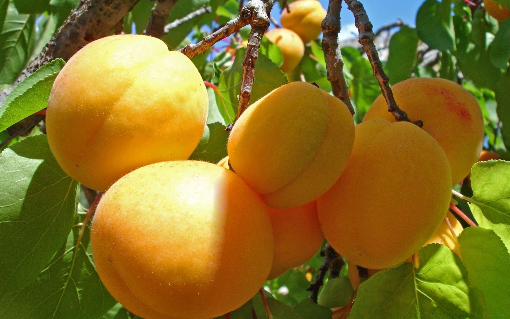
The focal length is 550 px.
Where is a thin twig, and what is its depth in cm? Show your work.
Pixel: (323, 270)
Endpoints: (311, 299), (332, 247)
Apparent size = √((332 - 311)² + (299 - 247)²) = 56 px
True size ≈ 2.6 cm
Depth = focal length × true size / apparent size = 550 × 2.6 / 56 = 25.5 cm
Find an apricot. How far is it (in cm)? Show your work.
Pixel: (124, 108)
Endpoints: (50, 145), (199, 73)
Apparent size = √((199 - 50)² + (145 - 73)²) = 165 px
True size ≈ 5.3 cm
Depth = focal length × true size / apparent size = 550 × 5.3 / 165 = 17.7 cm
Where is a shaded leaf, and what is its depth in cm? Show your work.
Pixel: (402, 54)
Endpoints: (394, 83), (408, 26)
Apparent size = √((408 - 394)² + (83 - 26)²) = 59 px
True size ≈ 3.8 cm
Depth = focal length × true size / apparent size = 550 × 3.8 / 59 = 35.4 cm
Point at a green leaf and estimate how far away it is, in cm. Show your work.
Pixel: (234, 79)
Endpoints: (217, 102), (274, 63)
Apparent size = √((274 - 217)² + (102 - 63)²) = 69 px
True size ≈ 3.0 cm
Depth = focal length × true size / apparent size = 550 × 3.0 / 69 = 23.9 cm
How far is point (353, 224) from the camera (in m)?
0.178
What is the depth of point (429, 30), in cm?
33.5
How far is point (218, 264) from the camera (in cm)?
15.9
